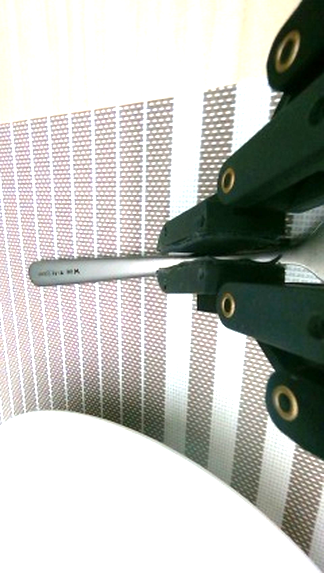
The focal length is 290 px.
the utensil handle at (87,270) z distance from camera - 13.7 cm
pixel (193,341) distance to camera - 12.4 cm
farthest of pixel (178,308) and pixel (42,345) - pixel (42,345)
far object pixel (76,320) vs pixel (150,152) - pixel (76,320)
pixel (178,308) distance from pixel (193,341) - 1.5 cm
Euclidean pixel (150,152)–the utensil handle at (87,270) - 5.9 cm
